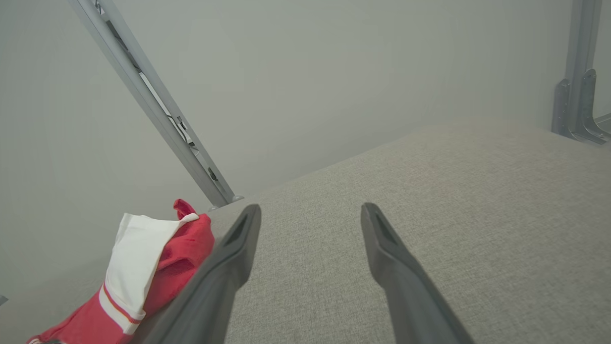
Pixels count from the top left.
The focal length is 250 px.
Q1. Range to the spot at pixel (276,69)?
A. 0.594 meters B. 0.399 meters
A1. A. 0.594 meters

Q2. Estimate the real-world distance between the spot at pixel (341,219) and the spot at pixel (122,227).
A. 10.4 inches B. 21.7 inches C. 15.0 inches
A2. A. 10.4 inches

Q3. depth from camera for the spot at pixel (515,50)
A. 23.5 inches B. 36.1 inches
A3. A. 23.5 inches

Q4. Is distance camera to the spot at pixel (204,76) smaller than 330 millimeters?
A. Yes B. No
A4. B. No

